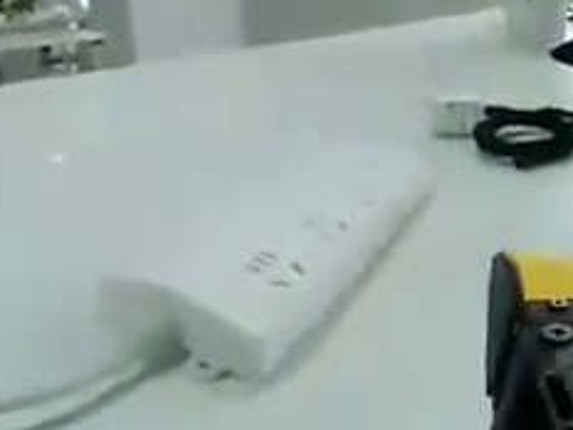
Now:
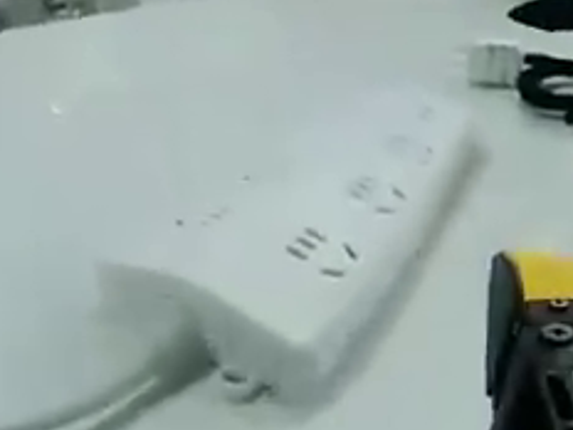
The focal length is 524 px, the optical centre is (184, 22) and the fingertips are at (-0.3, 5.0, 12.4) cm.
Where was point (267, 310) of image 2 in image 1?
[232, 312]
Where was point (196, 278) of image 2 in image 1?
[178, 288]
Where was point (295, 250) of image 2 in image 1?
[253, 267]
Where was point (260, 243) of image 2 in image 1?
[228, 261]
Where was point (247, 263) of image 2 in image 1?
[217, 277]
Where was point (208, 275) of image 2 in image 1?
[187, 286]
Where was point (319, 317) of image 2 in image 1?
[270, 318]
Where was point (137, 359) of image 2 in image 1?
[122, 350]
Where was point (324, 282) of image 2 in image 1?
[275, 291]
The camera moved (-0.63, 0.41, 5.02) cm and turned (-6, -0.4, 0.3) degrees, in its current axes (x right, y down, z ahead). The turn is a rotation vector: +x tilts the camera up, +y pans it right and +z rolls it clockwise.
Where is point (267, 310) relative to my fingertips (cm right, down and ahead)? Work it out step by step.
In image 1: (232, 312)
Lens distortion: too large to triangulate
Depth by eye ≈ 14.2 cm
Right of the camera ≈ 2.6 cm
Down from the camera ≈ 8.8 cm
Offset = (right, down, depth) − fingertips = (2.6, 8.8, 14.2) − (-0.3, 5.0, 12.4) = (2.9, 3.8, 1.8) cm
Between the fingers? no
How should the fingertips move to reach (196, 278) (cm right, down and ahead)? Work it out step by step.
In image 1: (178, 288)
Lens distortion: too large to triangulate
Depth by eye ≈ 16.1 cm
Right of the camera ≈ 0.4 cm
Down from the camera ≈ 8.5 cm
Offset = (right, down, depth) − fingertips = (0.4, 8.5, 16.1) − (-0.3, 5.0, 12.4) = (0.7, 3.5, 3.7) cm
Between the fingers? no
